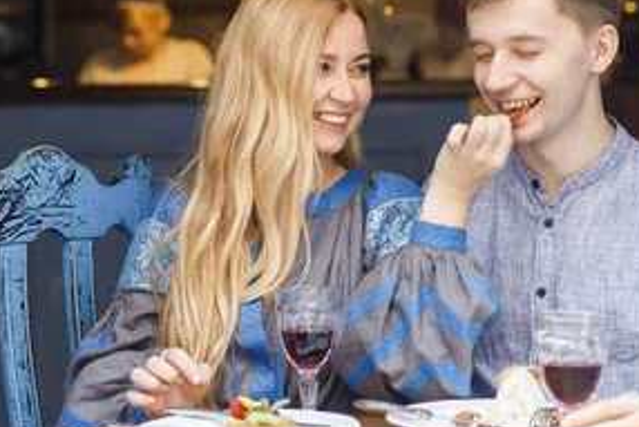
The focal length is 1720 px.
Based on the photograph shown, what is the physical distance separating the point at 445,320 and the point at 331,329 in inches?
7.2

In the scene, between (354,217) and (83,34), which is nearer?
(354,217)

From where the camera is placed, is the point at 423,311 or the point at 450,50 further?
the point at 450,50

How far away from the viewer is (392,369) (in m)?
1.78

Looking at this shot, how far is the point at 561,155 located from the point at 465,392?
1.05ft

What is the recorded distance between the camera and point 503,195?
198cm

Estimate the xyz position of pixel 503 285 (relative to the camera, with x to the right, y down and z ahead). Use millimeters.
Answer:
(207, 80, 1939)

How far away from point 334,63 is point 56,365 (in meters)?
1.98

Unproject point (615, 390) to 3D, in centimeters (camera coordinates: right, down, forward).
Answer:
(31, 19, 182)

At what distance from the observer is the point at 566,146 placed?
1.93 m

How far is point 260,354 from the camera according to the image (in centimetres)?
189

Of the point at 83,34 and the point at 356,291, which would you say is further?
the point at 83,34

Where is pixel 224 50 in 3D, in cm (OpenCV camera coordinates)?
(-11, -19, 201)

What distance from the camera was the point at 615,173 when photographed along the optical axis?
6.30ft

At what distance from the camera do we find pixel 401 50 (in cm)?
514

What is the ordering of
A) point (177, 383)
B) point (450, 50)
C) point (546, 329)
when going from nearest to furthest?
point (546, 329)
point (177, 383)
point (450, 50)

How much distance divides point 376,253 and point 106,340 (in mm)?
317

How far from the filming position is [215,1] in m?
6.64

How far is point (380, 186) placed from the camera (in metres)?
2.01

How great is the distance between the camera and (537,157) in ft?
6.38

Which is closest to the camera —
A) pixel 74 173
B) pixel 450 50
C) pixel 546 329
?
pixel 546 329

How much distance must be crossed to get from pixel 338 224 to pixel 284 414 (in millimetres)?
433

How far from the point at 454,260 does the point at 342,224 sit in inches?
9.1
